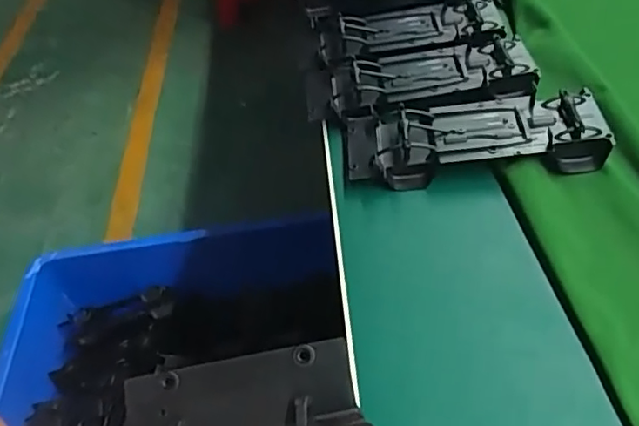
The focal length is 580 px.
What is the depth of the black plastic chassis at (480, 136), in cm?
44.8
